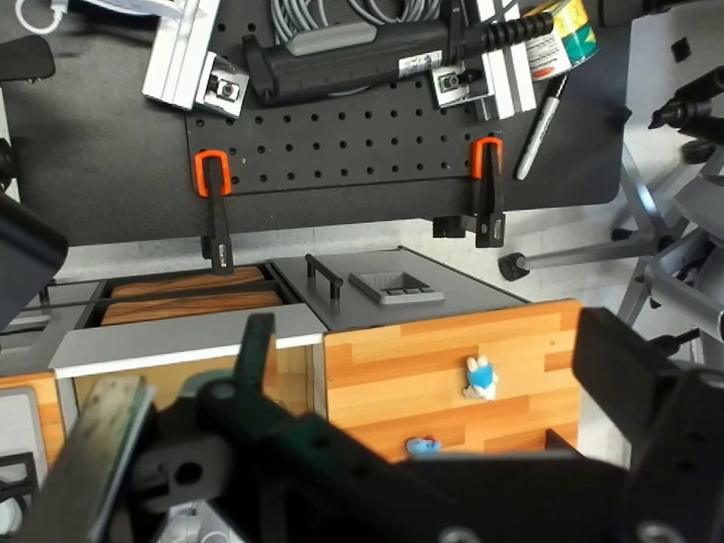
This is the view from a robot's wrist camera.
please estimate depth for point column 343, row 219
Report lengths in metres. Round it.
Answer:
0.55 metres
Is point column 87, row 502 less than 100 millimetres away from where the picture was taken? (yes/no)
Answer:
yes
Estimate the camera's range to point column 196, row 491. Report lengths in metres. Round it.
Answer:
0.11 metres
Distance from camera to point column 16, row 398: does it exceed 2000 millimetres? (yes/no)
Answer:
no
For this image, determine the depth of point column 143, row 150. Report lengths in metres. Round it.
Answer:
0.48 metres
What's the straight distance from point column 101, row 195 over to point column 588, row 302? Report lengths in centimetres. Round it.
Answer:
138 centimetres
